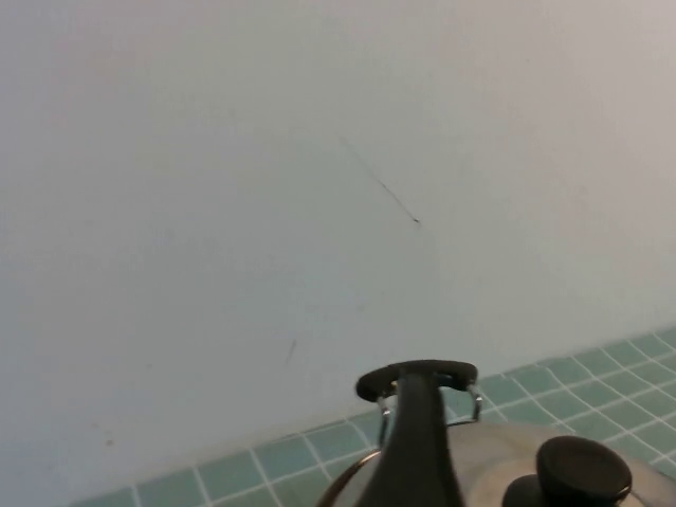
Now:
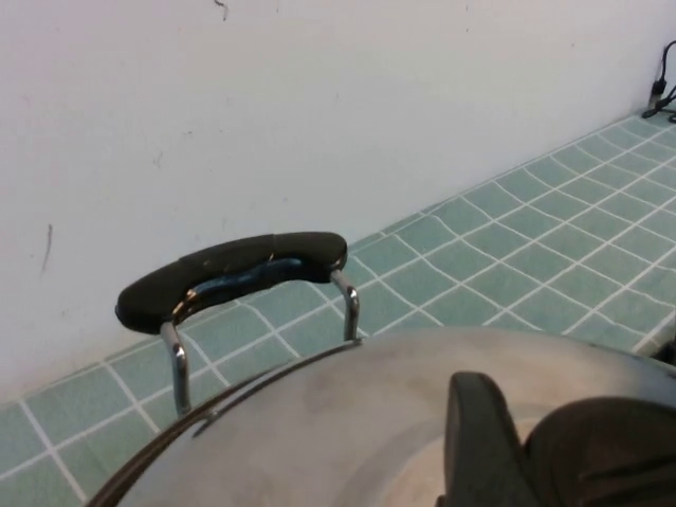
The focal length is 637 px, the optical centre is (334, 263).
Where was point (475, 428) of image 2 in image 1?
on the gripper
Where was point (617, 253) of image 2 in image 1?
out of view
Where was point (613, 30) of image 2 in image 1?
out of view
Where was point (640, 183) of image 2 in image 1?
out of view
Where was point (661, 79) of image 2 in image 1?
out of view
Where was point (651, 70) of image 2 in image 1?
out of view
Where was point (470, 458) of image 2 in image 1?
on the gripper
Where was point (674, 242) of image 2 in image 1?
out of view
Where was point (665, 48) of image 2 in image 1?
out of view
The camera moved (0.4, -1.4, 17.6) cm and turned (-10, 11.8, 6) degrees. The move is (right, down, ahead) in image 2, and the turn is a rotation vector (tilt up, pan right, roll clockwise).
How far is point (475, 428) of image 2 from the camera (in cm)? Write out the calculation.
Same point in image 1: it moves with the camera, so can't triangulate
Depth ≈ 9.1 cm
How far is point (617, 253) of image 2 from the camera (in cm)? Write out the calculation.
Same point in image 1: out of view, so can't triangulate
Depth ≈ 49.2 cm
